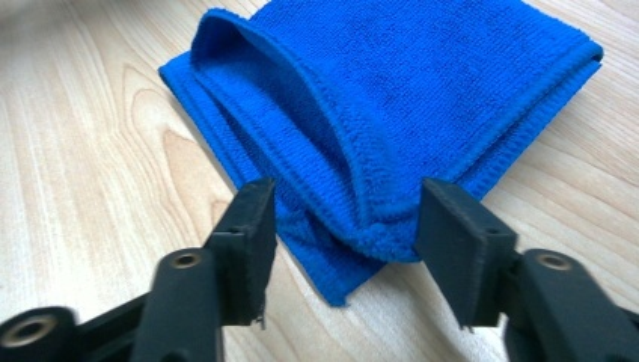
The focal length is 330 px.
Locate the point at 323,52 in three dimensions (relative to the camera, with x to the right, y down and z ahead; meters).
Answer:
(0.002, -0.063, 0.159)

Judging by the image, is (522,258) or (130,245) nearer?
(522,258)

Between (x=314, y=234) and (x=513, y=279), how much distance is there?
0.236ft

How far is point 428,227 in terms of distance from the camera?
0.09m

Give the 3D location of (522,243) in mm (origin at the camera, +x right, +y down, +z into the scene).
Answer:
(74, 23, 119)

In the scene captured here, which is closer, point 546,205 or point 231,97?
point 546,205

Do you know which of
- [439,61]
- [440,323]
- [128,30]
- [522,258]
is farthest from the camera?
[128,30]

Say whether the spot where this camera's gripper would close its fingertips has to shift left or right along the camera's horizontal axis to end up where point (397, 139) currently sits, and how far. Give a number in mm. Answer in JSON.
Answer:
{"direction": "right", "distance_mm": 23}

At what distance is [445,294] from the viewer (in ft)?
0.27

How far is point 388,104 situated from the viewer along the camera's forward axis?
0.14m

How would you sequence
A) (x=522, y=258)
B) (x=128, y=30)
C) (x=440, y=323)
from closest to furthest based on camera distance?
(x=522, y=258) → (x=440, y=323) → (x=128, y=30)

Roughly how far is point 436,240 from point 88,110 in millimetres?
206

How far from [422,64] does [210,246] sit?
12.0 cm

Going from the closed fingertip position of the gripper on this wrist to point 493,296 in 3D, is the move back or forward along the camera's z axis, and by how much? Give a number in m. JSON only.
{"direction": "back", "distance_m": 0.042}

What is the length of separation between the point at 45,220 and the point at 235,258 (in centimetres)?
14.4

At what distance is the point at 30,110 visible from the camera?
0.20 metres

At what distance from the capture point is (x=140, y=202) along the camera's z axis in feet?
0.50

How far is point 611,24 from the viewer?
167mm

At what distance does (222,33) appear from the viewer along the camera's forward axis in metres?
0.16

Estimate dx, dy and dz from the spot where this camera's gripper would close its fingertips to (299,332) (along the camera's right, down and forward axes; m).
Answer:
(-0.016, 0.046, 0.001)

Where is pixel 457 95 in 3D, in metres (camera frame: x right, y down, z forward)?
(0.056, -0.034, 0.133)

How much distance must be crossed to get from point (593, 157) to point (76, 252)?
8.80 inches

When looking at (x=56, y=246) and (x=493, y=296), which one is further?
(x=56, y=246)

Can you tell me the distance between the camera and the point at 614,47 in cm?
15.9

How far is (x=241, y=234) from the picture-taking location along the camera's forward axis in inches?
2.67

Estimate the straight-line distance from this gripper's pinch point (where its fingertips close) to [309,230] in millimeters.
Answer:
22
